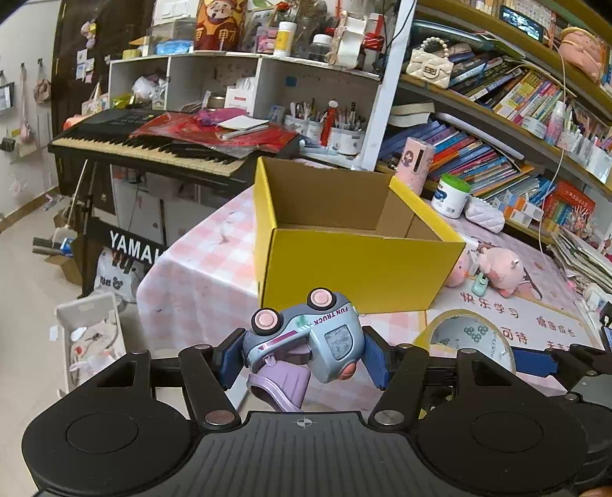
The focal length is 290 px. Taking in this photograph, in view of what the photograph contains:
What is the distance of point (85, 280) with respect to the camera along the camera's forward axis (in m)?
1.093

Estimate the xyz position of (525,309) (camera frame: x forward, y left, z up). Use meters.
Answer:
(0.439, -0.432, -0.113)

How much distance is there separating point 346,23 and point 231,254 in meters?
0.650

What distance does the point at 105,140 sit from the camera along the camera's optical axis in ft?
2.422

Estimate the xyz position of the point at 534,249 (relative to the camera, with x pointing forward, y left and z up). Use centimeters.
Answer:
(73.1, -75.1, 1.0)

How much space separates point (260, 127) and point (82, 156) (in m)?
0.606

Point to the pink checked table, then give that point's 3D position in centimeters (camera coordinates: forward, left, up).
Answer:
[196,275], at (36.7, 14.6, -3.5)

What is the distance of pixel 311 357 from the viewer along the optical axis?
12.5 centimetres

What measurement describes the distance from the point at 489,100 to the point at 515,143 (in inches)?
6.92

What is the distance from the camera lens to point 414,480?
0.037m

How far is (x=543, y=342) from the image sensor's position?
1.203 ft

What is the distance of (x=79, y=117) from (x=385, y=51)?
1.575 m

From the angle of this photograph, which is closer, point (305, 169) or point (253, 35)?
point (305, 169)

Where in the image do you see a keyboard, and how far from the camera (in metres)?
[149,147], 0.698 metres

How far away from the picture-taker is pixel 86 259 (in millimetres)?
1076

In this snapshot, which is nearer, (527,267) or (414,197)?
(414,197)

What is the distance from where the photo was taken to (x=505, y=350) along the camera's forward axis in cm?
16.8

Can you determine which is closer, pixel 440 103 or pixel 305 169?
pixel 305 169

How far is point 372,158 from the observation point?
31.26 inches
